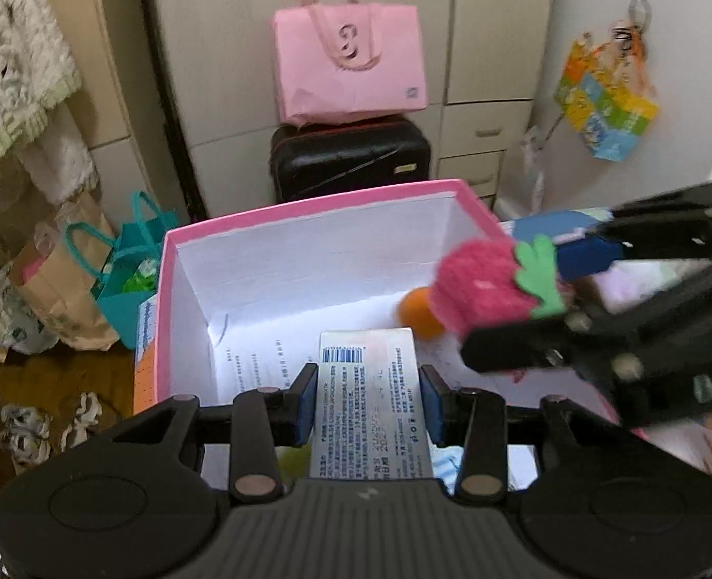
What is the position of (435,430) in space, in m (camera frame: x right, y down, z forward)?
(0.025, 0.045, 0.115)

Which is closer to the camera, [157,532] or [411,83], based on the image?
[157,532]

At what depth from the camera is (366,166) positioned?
2.601ft

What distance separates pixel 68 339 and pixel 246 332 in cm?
83.0

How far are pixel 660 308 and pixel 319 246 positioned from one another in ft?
0.715

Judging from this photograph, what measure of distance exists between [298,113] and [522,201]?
81.1cm

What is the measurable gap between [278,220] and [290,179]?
569 mm

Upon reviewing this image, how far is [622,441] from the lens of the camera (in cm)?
6.6

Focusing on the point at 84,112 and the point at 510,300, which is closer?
the point at 510,300

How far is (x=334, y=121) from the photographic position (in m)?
0.785

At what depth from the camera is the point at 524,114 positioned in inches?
42.37

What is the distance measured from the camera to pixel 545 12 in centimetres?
80.5

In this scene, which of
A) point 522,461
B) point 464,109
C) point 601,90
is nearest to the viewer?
point 522,461

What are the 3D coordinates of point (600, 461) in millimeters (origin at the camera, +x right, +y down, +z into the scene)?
(49, 35, 61)

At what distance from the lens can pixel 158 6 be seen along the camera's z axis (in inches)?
22.36

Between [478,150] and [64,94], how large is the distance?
1177mm

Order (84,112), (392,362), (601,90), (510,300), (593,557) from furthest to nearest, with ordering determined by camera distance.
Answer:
(84,112)
(601,90)
(392,362)
(510,300)
(593,557)

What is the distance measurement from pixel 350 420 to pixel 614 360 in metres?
0.090

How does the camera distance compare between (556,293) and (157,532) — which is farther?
(556,293)

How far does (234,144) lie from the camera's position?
2.889 feet

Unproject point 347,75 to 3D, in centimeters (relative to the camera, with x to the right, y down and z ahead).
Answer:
(-1.9, -44.7, 71.9)

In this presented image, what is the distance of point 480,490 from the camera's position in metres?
0.061

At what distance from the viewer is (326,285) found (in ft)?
0.969
